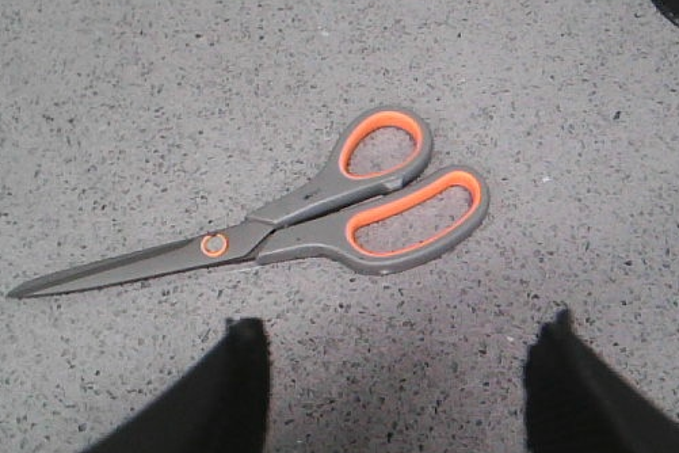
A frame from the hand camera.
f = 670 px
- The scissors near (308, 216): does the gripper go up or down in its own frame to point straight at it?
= down
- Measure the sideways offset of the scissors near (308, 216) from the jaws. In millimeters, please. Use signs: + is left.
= +38
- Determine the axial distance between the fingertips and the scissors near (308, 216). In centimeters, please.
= 16.7
